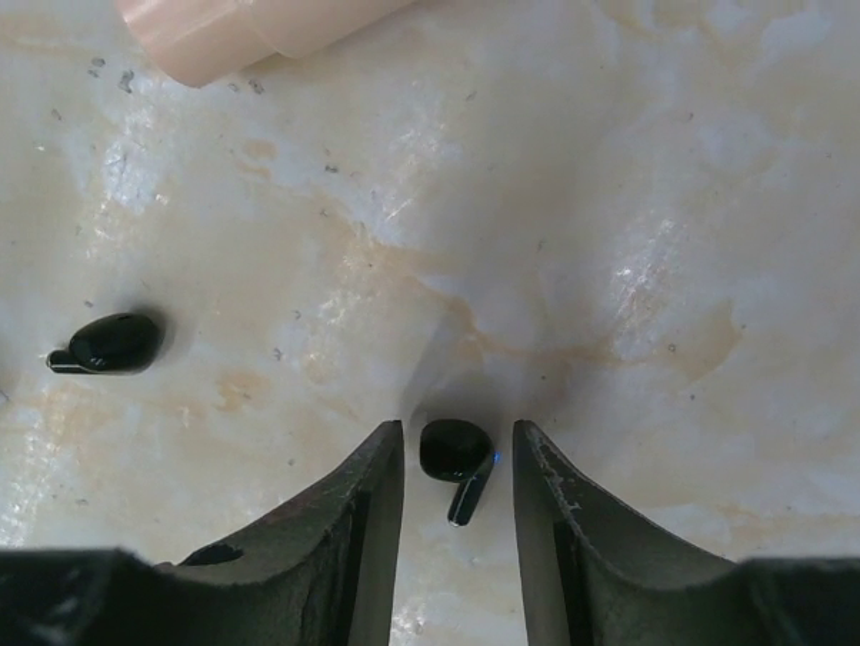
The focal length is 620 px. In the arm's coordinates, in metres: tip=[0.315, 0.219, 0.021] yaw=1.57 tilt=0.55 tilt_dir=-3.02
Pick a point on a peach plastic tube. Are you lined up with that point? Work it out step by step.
Peach plastic tube: pixel (203, 36)
Spot straight below the gripper: (458, 428)
Offset right in the image ≈ -0.042 m
Offset up in the image ≈ 0.083 m
Image right, in the arm's axes = (cos(yaw), sin(yaw)) = (cos(1.57), sin(1.57)) = (0.001, 1.000)
Image up, in the arm's axes = (-sin(yaw), cos(yaw)) = (-1.000, 0.001)
Move = offset right × image right + offset up × image up = -0.042 × (0.001, 1.000) + 0.083 × (-1.000, 0.001) = (-0.083, -0.042) m
New position = tip + move = (0.315, 0.219) + (-0.083, -0.042) = (0.232, 0.177) m
Distance to move = √((-0.083)² + (-0.042)²) = 0.093 m
Lined up (within 0.02 m)? 0.093 ≥ 0.02, so no
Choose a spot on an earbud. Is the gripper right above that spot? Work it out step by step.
Earbud: pixel (459, 456)
Spot straight below the gripper: (458, 428)
Offset right in the image ≈ 0.000 m
Offset up in the image ≈ -0.007 m
Image right, in the arm's axes = (cos(yaw), sin(yaw)) = (cos(1.57), sin(1.57)) = (0.001, 1.000)
Image up, in the arm's axes = (-sin(yaw), cos(yaw)) = (-1.000, 0.001)
Move = offset right × image right + offset up × image up = 0.000 × (0.001, 1.000) + (-0.007) × (-1.000, 0.001) = (0.007, 0.000) m
New position = tip + move = (0.315, 0.219) + (0.007, 0.000) = (0.322, 0.219) m
Distance to move = √(0.007² + 0.000²) = 0.007 m
Lined up (within 0.02 m)? 0.007 < 0.02, so yes
